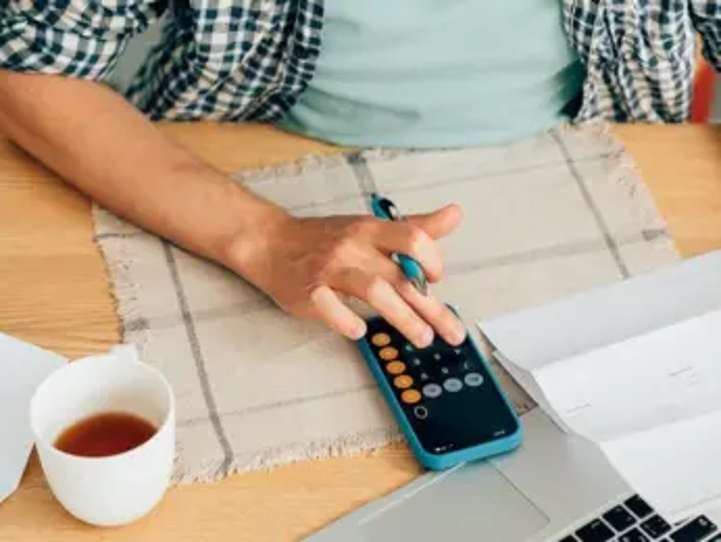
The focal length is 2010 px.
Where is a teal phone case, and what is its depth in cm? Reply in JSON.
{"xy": [413, 436], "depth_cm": 149.8}
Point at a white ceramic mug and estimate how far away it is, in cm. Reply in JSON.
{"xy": [117, 472], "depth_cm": 140.1}
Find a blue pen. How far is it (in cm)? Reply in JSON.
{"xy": [403, 259], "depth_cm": 158.0}
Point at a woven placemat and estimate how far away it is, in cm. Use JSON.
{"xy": [324, 372], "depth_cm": 155.6}
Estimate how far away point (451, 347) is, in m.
1.56
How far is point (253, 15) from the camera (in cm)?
176.2
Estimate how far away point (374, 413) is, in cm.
152.8
